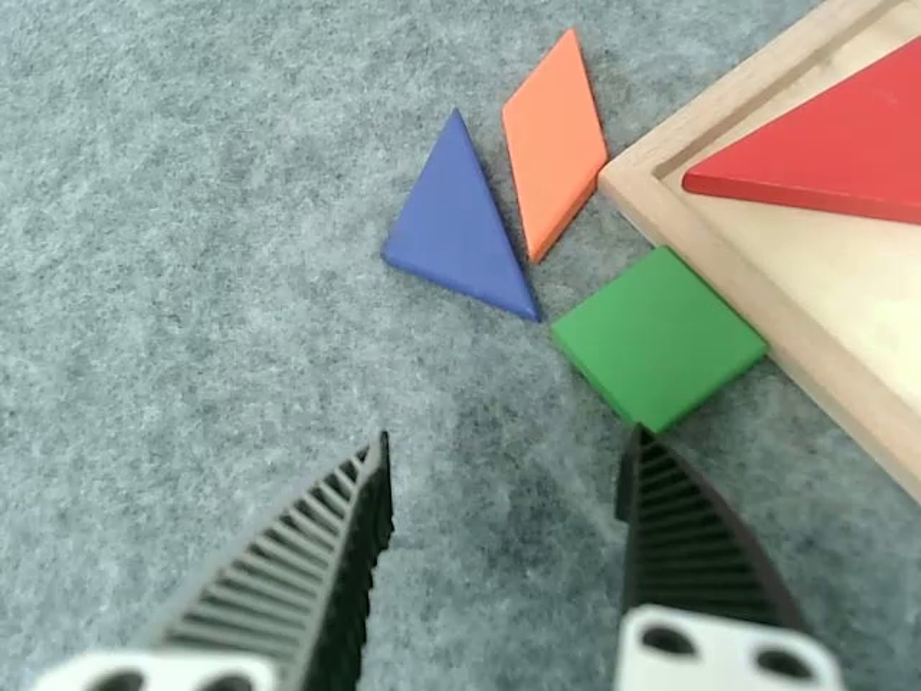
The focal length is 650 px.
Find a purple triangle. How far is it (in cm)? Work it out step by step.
Pixel: (461, 225)
Edges: (385, 262), (501, 213)
Size in the image = sqrt((501 - 385)**2 + (262 - 213)**2) = 126 px
Actual size ~ 3.4 cm
Distance = focal length * actual size / size in the image = 650 * 3.4 / 126 = 17.5 cm
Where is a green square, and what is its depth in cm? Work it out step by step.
Pixel: (661, 339)
Edges: (594, 391), (715, 293)
Size in the image = sqrt((715 - 594)**2 + (391 - 293)**2) = 156 px
Actual size ~ 3.7 cm
Distance = focal length * actual size / size in the image = 650 * 3.7 / 156 = 15.4 cm
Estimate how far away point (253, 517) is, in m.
0.167
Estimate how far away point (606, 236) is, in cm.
17.5
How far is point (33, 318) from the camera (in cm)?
20.0
